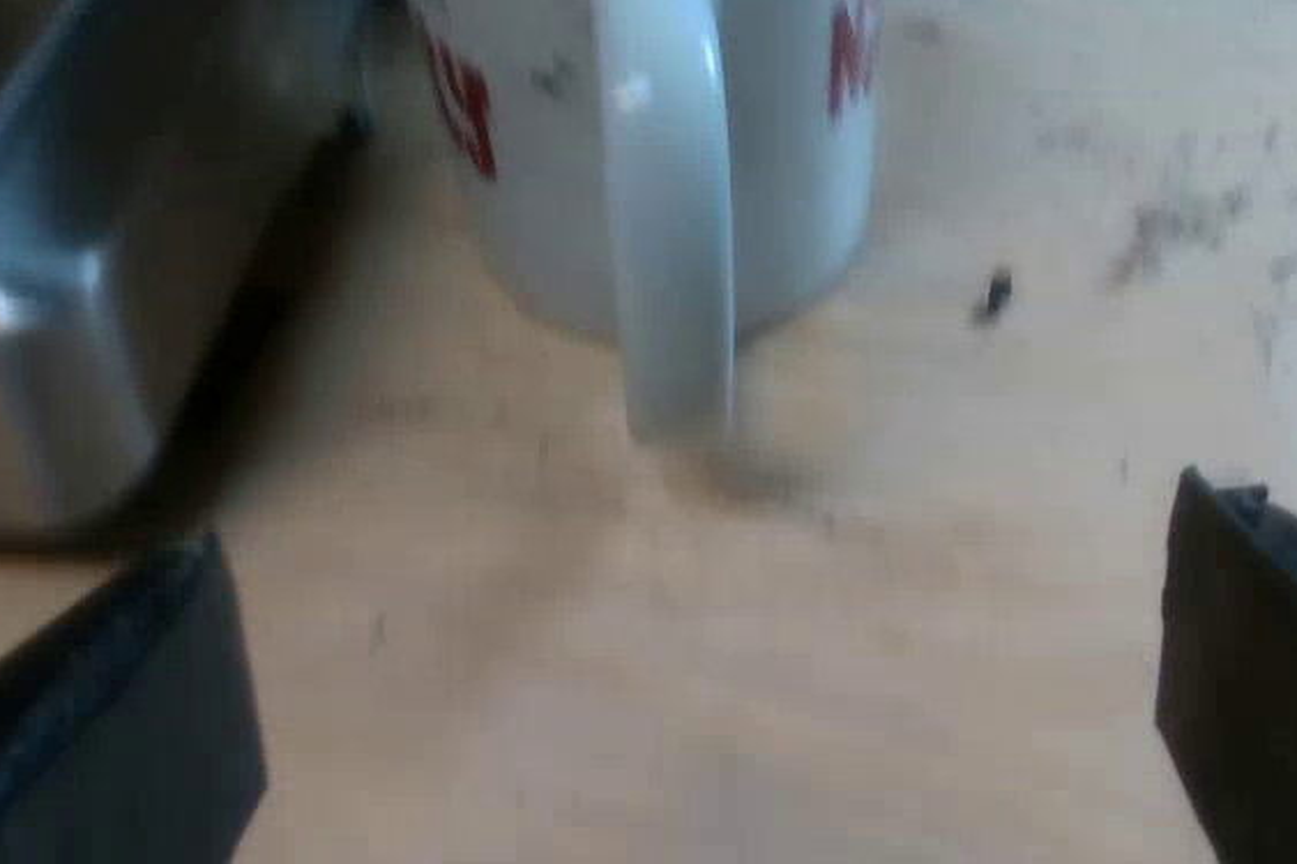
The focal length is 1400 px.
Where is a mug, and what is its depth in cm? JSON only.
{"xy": [620, 107], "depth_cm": 17.7}
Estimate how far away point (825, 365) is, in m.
0.255
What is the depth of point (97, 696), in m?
0.082
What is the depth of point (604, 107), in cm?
17.9
